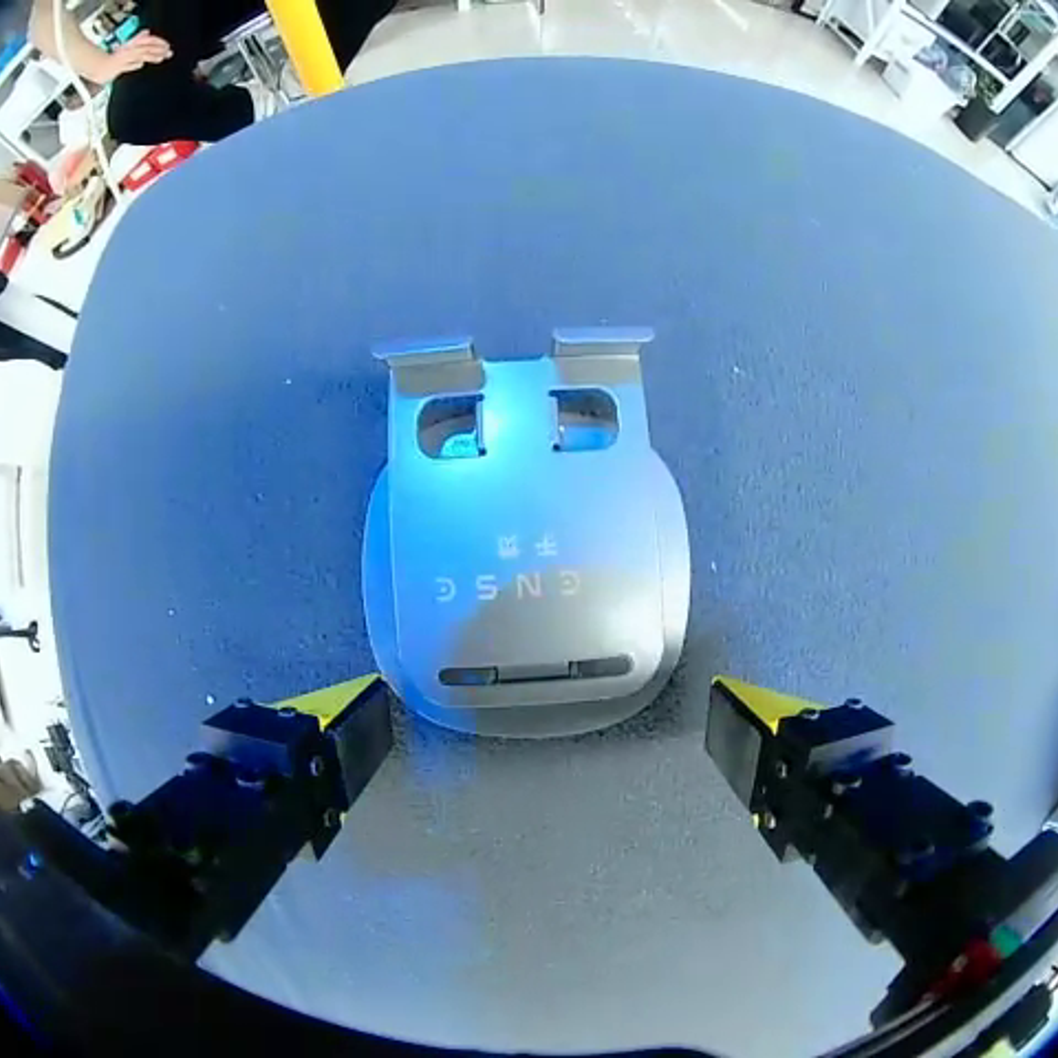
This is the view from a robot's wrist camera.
Q: Would you mind estimating how wide the silver metal phone stand is (mm)? Number only.
A: 83
